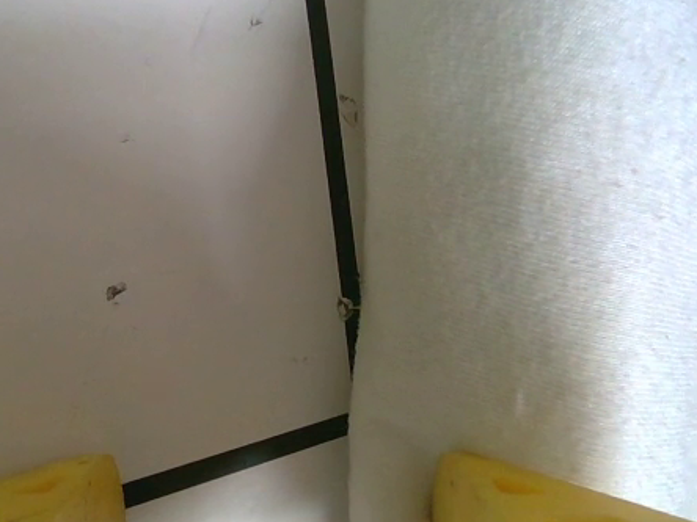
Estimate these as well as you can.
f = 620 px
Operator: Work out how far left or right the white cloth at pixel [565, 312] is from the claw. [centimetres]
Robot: Looks like 4 centimetres to the right.
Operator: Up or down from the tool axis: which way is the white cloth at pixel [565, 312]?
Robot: Move up.
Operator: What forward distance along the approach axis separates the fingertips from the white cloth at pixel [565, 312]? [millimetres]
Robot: 6 millimetres from the fingertips.
